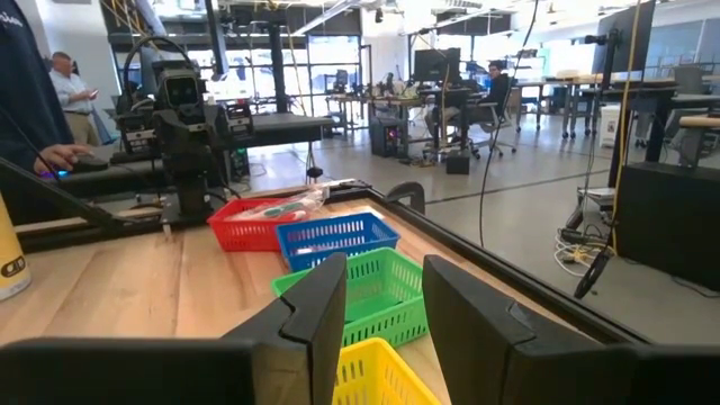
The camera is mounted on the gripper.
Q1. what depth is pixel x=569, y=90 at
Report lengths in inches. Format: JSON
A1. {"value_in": 196.2}

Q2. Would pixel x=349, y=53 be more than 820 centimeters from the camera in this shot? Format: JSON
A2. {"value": false}

